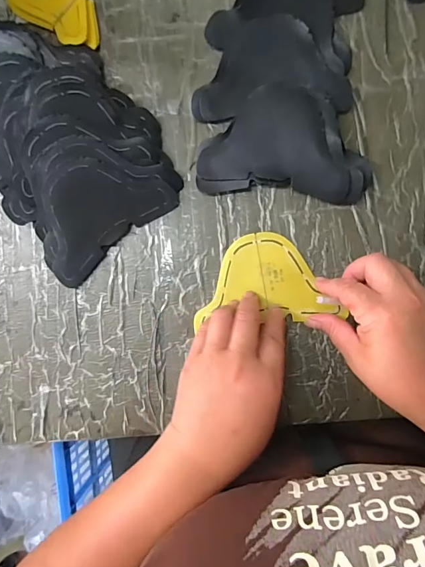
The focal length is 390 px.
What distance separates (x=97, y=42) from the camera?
0.371m

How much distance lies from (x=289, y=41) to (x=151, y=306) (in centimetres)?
27.4

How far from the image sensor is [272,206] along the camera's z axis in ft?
1.163

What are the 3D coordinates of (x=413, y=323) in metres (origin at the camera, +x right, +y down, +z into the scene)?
(0.141, 0.027, 0.272)

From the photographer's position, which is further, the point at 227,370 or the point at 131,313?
the point at 131,313

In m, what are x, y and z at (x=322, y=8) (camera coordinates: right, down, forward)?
(0.100, -0.251, 0.343)

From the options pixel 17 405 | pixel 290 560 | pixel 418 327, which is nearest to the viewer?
pixel 290 560

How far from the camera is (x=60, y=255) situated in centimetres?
36.1

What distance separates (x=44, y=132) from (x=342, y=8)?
0.293m

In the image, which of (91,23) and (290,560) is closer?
(290,560)

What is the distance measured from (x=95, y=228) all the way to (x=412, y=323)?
27.6 centimetres

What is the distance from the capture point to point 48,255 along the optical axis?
36.5 cm

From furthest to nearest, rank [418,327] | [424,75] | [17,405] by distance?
[17,405] > [424,75] > [418,327]

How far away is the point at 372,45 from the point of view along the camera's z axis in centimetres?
34.5

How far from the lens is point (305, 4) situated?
1.116ft

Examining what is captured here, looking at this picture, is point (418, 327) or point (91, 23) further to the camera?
point (91, 23)

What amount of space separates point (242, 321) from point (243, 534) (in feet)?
0.451

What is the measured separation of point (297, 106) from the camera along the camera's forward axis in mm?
341

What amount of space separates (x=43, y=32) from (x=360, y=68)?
311 millimetres

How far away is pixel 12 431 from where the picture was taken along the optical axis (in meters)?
0.373

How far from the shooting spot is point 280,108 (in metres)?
0.344

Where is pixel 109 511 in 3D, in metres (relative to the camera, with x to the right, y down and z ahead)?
(-0.077, 0.169, 0.295)
